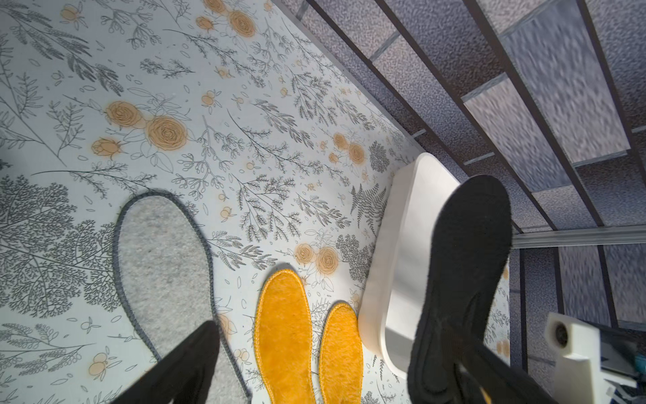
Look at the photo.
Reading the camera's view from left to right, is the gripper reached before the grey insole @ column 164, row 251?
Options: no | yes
no
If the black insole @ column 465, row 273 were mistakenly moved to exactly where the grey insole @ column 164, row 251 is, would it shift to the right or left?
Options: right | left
left
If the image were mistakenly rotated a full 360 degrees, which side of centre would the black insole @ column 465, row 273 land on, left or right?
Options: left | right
right
